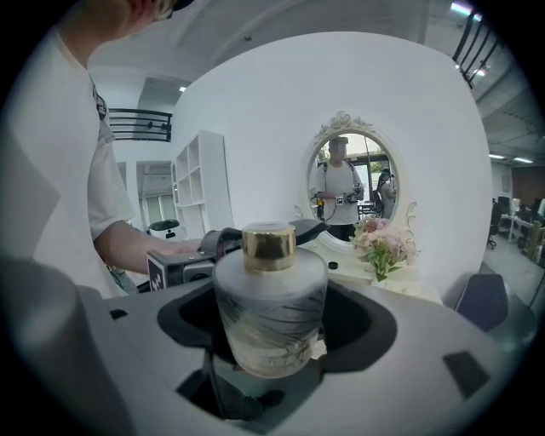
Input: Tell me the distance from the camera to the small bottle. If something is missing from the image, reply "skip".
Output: 5.4 centimeters
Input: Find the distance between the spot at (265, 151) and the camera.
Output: 79.6 centimeters
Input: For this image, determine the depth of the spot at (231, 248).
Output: 13.6 centimeters
